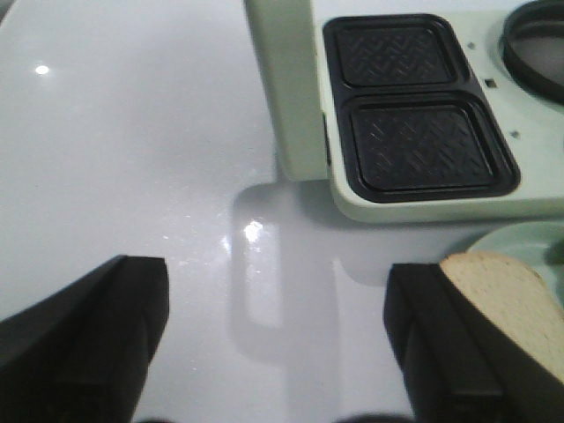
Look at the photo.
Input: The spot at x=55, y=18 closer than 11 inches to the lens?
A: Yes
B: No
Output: B
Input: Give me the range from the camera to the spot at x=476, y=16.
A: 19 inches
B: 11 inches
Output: A
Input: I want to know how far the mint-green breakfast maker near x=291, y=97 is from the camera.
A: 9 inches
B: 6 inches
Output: A
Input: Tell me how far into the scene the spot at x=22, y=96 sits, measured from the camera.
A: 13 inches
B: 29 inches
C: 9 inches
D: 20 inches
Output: D
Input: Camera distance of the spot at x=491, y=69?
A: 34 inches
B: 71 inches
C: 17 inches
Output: C
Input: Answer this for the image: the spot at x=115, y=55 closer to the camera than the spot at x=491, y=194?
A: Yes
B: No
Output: B
